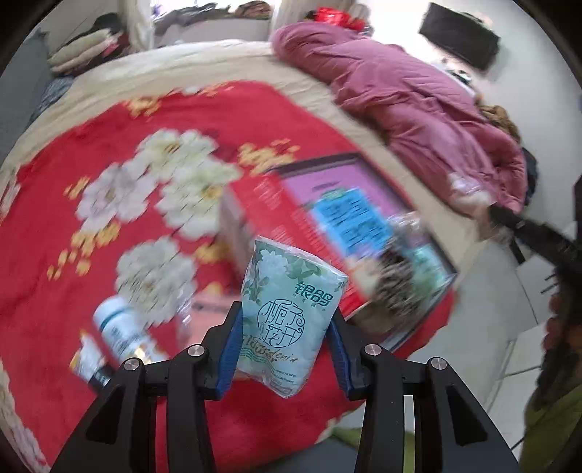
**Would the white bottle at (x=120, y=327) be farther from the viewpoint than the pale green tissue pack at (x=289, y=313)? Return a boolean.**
true

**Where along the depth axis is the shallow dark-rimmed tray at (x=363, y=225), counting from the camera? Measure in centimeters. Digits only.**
34.5

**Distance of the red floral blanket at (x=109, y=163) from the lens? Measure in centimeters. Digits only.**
30.8

